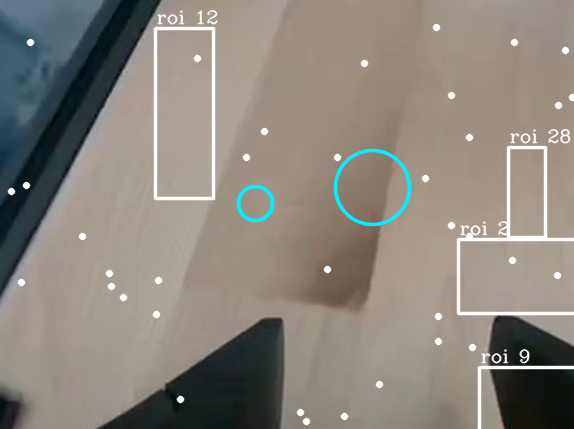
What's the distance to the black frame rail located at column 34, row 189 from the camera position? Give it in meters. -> About 0.163 m from the camera.
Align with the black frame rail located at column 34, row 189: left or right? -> Left, judging by the image.
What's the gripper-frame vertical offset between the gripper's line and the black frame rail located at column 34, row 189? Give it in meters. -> Moving 0.013 m up aligns it.
